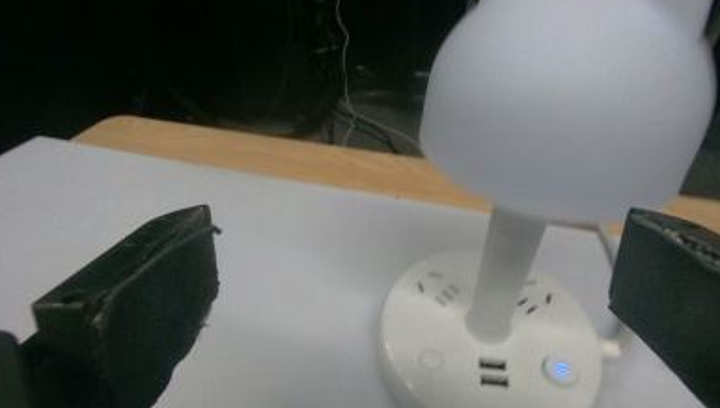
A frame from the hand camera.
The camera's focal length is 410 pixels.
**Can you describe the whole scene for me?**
A white desk lamp with power sockets, two USB ports and a glowing blue power button on its round base stands on a white surface. Two dark gripper jaws reach in from the left and right, with the lamp toward the right jaw. Behind the surface there is a strip of light wood, and beyond it a dark area with some loose cables.

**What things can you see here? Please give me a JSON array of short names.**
["white desk lamp", "white tabletop", "light wood edge", "dark gripper jaws", "cables"]

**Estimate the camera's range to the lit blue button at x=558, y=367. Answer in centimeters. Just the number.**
19.7

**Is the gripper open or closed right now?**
Open, jaws wide apart.

